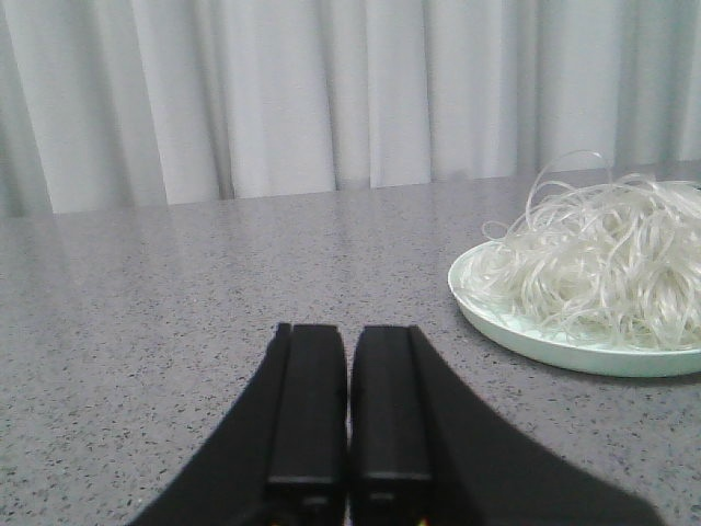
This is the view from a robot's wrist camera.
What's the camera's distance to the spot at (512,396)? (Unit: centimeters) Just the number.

26.5

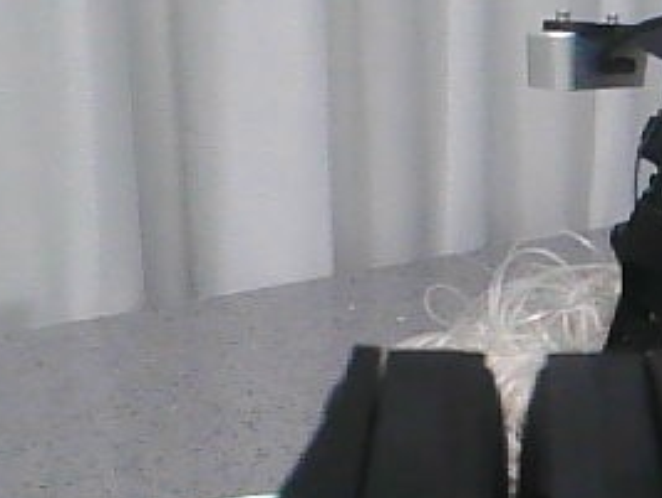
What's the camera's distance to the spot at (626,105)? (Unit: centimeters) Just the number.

90.6

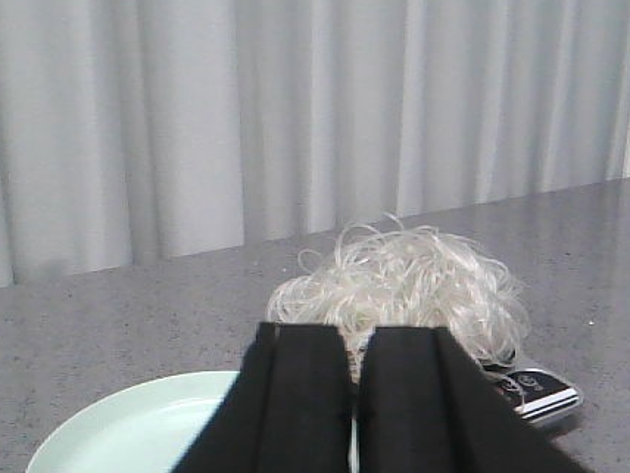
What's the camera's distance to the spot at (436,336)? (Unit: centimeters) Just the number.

11.3

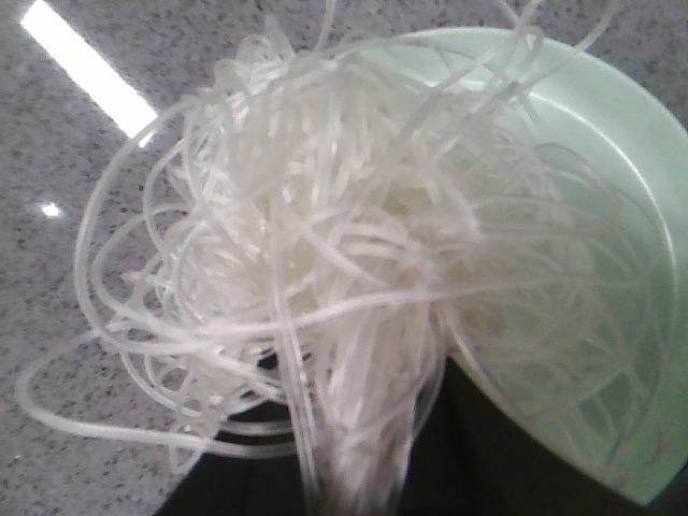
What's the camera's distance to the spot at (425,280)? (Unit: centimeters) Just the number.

10.5

